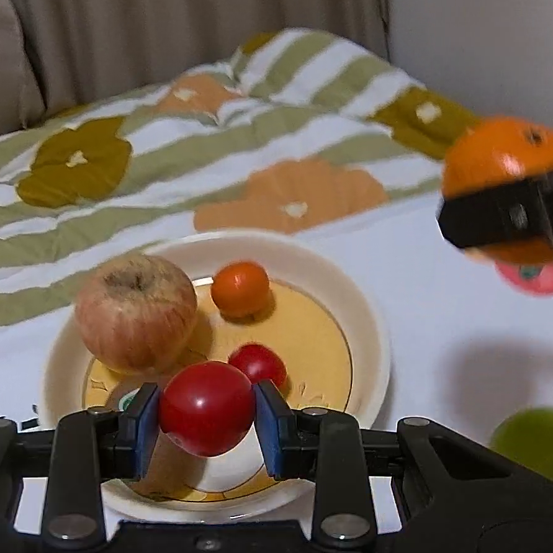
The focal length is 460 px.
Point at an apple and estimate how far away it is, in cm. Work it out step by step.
Position in the image: (136, 314)
Edge pixels: (100, 362), (171, 262)
Span in the image = sqrt((171 - 100)^2 + (362 - 262)^2) = 123 px
Real span: about 6.8 cm
Depth = focal length * real span / span in the image = 460 * 6.8 / 123 = 25.4 cm
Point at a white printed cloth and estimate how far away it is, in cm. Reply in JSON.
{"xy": [434, 292], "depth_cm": 28.2}
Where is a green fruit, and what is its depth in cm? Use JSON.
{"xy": [539, 444], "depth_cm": 15.2}
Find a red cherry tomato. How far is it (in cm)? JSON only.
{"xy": [207, 404], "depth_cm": 13.2}
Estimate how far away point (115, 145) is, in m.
0.832
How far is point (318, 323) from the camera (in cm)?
27.5
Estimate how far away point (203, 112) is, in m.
0.948
